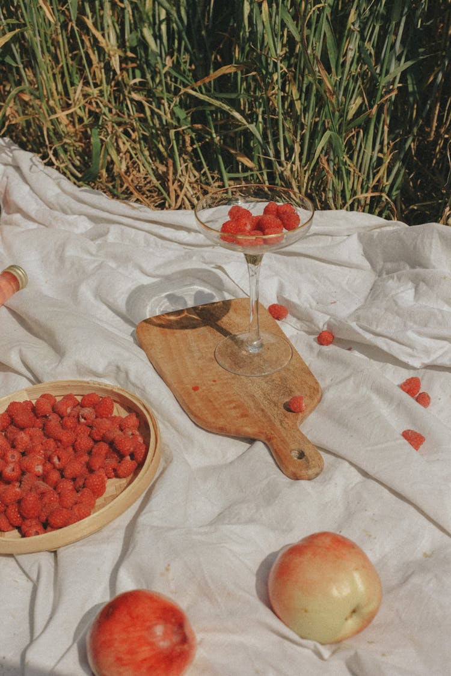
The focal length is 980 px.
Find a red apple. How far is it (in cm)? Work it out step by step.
Location: (325, 587)
Edge pixels: (273, 564), (377, 610)
Size in pixels = √((377 - 273)² + (610 - 564)²) = 114 px
Actual size ≈ 7.4 cm
Depth = focal length × actual size / size in pixels = 980 × 7.4 / 114 = 63.6 cm
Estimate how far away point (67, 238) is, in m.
0.96
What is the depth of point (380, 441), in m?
0.74
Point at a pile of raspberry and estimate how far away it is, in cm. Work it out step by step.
Location: (259, 225)
Edge pixels: (221, 232), (299, 217)
Size in pixels = √((299 - 221)² + (232 - 217)²) = 79 px
Actual size ≈ 6.2 cm
Depth = focal length × actual size / size in pixels = 980 × 6.2 / 79 = 76.9 cm
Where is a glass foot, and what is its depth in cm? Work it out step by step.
Location: (254, 355)
Edge pixels: (214, 356), (292, 353)
Size in pixels = √((292 - 214)² + (356 - 353)²) = 78 px
Actual size ≈ 6.7 cm
Depth = focal length × actual size / size in pixels = 980 × 6.7 / 78 = 84.2 cm
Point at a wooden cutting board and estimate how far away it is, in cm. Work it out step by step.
Location: (231, 390)
Edge pixels: (158, 315), (323, 463)
Size in pixels = √((323 - 158)² + (463 - 315)²) = 222 px
Actual size ≈ 18.2 cm
Depth = focal length × actual size / size in pixels = 980 × 18.2 / 222 = 80.3 cm
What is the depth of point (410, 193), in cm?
98.7
